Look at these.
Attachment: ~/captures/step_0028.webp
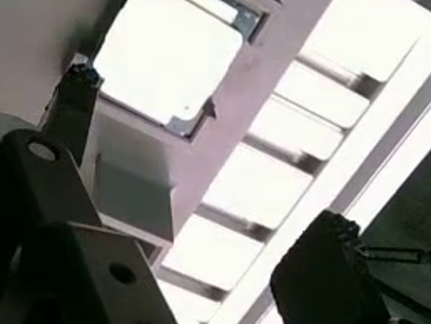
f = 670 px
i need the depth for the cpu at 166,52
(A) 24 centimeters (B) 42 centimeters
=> (A) 24 centimeters
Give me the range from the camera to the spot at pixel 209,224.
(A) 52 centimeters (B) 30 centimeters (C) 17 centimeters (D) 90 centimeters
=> (B) 30 centimeters
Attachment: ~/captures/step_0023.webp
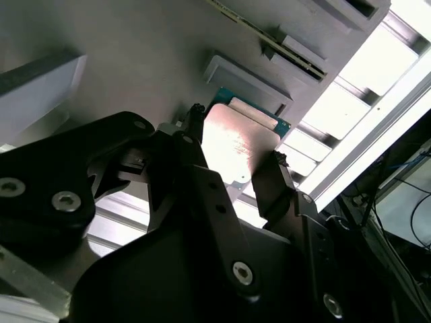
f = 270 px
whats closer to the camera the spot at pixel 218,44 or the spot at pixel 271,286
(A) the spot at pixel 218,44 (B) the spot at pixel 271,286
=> (B) the spot at pixel 271,286
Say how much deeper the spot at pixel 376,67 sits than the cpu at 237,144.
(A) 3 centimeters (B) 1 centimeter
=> (A) 3 centimeters
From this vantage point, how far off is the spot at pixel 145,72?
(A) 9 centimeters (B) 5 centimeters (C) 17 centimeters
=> (C) 17 centimeters
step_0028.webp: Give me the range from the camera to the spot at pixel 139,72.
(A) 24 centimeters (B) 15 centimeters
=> (A) 24 centimeters
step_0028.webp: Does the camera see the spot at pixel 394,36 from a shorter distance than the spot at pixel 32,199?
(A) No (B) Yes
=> (A) No
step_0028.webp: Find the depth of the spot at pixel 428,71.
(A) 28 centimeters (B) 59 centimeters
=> (A) 28 centimeters
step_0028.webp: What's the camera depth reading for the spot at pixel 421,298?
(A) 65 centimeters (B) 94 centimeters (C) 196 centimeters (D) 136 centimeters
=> (D) 136 centimeters
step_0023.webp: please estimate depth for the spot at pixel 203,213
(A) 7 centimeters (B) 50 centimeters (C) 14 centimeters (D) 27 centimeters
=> (A) 7 centimeters
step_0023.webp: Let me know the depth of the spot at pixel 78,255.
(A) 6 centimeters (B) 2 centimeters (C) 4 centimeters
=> (A) 6 centimeters
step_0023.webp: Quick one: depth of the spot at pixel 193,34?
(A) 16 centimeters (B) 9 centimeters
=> (A) 16 centimeters
